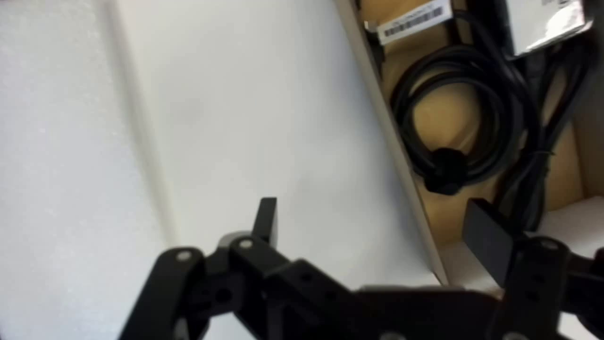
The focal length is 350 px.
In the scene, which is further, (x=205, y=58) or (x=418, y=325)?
(x=205, y=58)

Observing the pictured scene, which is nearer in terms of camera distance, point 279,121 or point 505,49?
point 505,49

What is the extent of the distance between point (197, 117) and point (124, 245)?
0.315 feet

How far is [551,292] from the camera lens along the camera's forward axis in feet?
0.286

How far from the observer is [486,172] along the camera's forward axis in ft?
0.650

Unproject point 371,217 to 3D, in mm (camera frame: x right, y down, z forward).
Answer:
(44, 30, 226)

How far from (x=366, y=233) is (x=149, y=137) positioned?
147mm

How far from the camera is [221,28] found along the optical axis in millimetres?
183

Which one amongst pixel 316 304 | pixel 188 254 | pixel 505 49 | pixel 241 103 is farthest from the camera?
pixel 241 103

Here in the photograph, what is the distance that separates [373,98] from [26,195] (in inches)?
8.20

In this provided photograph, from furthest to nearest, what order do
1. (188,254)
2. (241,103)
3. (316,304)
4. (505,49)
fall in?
(241,103), (505,49), (188,254), (316,304)

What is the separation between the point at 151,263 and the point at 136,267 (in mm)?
10

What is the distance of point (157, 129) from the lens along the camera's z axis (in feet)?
0.648

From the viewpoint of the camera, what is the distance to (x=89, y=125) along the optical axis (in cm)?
19.3

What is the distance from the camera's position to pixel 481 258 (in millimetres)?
145

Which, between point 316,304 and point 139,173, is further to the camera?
point 139,173

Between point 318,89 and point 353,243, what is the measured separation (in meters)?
0.104

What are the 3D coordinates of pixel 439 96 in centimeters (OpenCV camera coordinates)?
(7.7, -4.3, 19.8)

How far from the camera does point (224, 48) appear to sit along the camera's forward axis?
0.613 ft

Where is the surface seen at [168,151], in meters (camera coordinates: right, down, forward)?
(-0.079, -0.012, 0.202)

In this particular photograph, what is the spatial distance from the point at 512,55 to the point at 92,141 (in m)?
0.225

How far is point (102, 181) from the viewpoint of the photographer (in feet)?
0.671

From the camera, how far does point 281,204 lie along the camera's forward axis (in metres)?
0.218
